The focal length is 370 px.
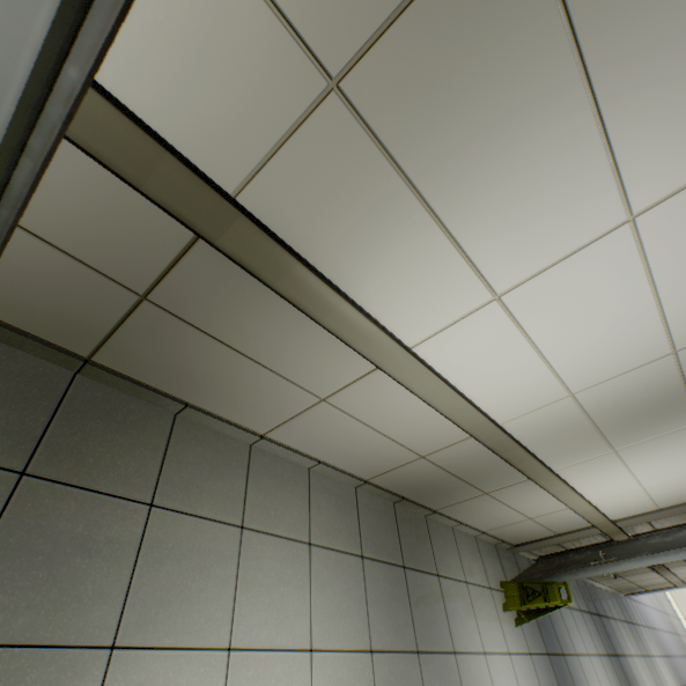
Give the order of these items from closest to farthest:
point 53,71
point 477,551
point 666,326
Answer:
1. point 53,71
2. point 666,326
3. point 477,551

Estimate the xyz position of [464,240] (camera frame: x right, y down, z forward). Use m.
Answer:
(0.43, -0.37, 1.34)

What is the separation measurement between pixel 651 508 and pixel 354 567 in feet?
10.8

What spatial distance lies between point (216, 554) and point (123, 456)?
0.64 m

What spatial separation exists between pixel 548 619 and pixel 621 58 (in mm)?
5485

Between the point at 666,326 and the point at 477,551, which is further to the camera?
the point at 477,551

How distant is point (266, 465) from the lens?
2255 millimetres

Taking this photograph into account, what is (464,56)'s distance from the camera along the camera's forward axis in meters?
0.96

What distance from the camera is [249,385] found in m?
1.86

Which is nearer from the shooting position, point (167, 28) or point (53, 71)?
point (53, 71)

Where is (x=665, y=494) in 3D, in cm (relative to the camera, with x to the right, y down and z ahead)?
(297, 140, 346)

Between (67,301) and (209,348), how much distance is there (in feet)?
1.82

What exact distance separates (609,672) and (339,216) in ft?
23.3

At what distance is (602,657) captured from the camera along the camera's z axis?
5.07 m

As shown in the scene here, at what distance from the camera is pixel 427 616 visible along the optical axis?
2697mm

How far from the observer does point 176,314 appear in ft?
4.89

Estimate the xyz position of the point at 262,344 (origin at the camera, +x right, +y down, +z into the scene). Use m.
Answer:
(-0.37, 0.01, 1.65)

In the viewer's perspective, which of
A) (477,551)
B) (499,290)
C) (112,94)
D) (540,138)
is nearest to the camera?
(112,94)

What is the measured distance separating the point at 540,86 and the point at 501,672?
4063 millimetres

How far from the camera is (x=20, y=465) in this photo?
1344mm

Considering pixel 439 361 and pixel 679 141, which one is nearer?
pixel 679 141

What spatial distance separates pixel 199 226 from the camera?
1.18m

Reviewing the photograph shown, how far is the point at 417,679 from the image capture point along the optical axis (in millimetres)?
2304
